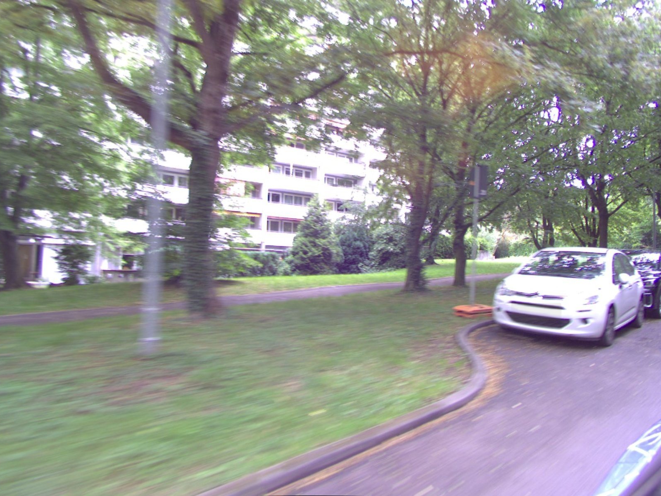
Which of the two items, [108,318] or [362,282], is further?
[362,282]

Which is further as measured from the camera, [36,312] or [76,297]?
[76,297]

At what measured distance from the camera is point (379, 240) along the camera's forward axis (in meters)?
31.7

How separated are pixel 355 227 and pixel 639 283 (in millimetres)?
28981

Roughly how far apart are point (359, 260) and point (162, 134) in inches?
1064

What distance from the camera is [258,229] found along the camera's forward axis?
35.9 metres

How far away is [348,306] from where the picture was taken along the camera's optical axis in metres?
9.37

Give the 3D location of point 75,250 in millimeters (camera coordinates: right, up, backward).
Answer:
(-12784, -117, -20035)

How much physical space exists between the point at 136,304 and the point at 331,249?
1696cm

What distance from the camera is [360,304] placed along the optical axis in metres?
9.87

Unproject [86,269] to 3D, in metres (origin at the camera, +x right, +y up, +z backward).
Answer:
(-16.12, -1.39, -26.42)

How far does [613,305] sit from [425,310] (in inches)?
123

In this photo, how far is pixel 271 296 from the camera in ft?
42.8

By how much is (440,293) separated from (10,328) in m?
10.3

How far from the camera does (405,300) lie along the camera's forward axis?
11104 mm

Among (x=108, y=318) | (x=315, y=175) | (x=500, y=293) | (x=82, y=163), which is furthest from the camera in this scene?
(x=315, y=175)

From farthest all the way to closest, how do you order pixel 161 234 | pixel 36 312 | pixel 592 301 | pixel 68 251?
pixel 68 251
pixel 36 312
pixel 592 301
pixel 161 234

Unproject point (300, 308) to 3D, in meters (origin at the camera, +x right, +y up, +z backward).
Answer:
(-0.69, -1.32, -9.32)

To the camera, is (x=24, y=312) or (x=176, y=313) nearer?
(x=176, y=313)

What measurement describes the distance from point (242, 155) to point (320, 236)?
9.77m

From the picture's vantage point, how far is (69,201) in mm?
17270

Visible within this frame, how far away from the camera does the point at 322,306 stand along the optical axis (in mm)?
9136

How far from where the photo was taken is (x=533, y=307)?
660cm
